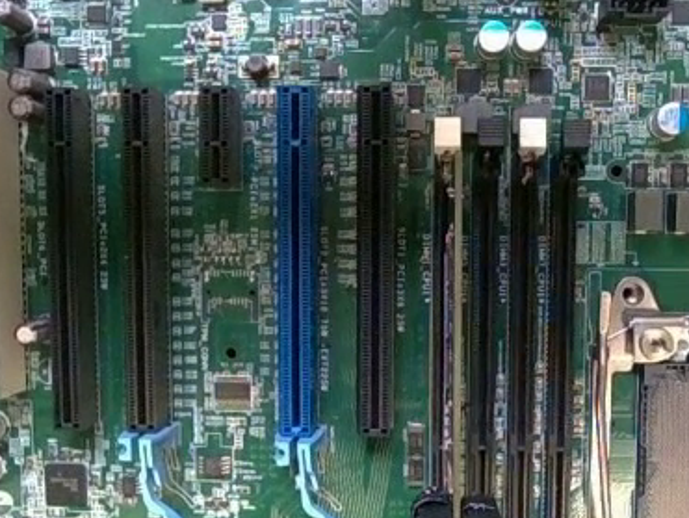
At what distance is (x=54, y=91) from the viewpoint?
0.195 meters

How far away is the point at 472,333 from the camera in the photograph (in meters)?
0.191

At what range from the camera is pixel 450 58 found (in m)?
0.193

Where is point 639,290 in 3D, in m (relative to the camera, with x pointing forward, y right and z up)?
(0.188, 0.078, -0.008)

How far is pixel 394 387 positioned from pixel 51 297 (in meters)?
0.095

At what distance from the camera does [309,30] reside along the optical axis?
0.648 ft

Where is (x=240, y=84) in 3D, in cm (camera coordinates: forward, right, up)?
(20.0, -2.7, 4.6)

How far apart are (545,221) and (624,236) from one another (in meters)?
0.022

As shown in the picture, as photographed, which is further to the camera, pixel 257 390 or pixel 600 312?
pixel 257 390

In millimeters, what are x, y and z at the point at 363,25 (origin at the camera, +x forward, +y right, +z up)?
(196, 5, 61)

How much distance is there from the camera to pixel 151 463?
0.188 m

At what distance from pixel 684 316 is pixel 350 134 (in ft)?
0.329

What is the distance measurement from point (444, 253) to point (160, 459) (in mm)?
93

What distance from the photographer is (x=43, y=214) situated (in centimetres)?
20.5

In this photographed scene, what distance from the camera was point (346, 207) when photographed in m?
0.197

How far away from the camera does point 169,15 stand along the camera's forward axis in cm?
20.2

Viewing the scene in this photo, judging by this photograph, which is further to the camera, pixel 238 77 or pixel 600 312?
pixel 238 77

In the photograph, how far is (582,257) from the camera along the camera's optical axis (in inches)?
7.49

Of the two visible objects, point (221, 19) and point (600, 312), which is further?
point (221, 19)

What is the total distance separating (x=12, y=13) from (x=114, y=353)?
0.092 m

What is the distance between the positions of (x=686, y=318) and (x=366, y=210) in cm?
8.8
